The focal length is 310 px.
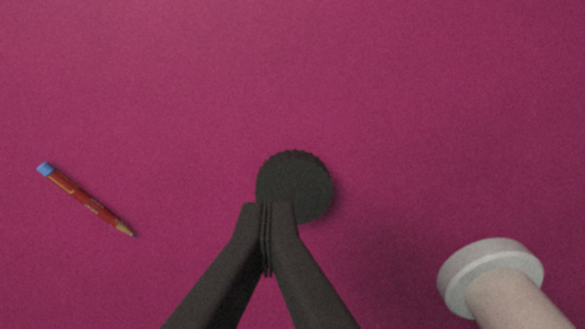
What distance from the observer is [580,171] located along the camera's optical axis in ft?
0.814

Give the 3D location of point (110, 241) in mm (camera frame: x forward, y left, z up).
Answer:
(257, 154, -65)

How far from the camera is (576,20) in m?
0.194

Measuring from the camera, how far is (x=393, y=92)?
0.689ft

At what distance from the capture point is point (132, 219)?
0.814ft

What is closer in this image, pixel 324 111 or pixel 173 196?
pixel 324 111

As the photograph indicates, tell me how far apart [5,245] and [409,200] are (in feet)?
1.105

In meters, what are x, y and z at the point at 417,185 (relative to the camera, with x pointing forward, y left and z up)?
(0.247, -0.101, -0.017)

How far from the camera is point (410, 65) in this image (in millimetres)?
202

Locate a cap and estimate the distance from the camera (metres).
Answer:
(295, 183), 0.220 metres

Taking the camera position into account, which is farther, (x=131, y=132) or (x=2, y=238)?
(x=2, y=238)

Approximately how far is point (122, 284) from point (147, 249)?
5.2 centimetres

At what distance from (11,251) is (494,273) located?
412mm

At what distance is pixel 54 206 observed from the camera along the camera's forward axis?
0.238 meters

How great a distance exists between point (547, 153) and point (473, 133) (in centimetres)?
6.8

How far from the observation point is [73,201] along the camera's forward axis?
237 millimetres

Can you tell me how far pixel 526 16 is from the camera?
7.54 inches

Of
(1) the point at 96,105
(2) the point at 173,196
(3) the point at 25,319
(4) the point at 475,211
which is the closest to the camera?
(1) the point at 96,105

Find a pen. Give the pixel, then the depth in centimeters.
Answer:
(83, 197), 22.8 centimeters
